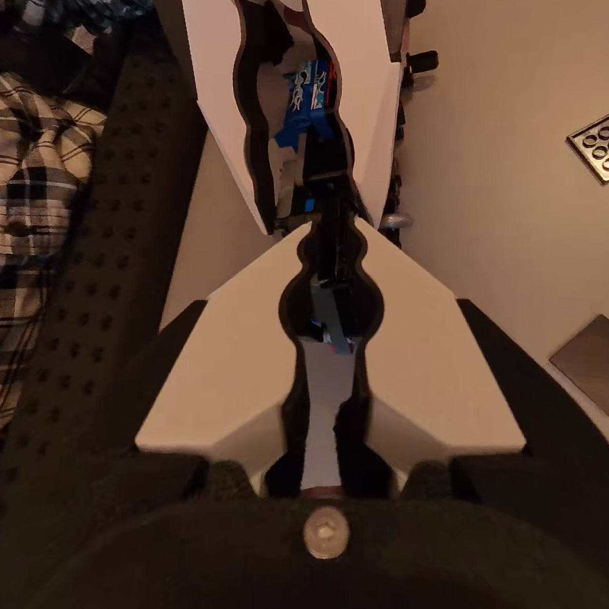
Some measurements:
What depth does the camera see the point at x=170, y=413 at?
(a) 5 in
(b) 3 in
b

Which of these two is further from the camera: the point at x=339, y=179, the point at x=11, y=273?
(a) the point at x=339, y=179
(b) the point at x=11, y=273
b

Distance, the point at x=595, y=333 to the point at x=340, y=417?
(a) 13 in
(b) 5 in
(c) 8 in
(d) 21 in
b

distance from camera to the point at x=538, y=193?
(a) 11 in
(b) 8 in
b

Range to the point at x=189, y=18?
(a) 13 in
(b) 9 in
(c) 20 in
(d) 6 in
d

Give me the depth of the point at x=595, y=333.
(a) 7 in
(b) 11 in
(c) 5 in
a

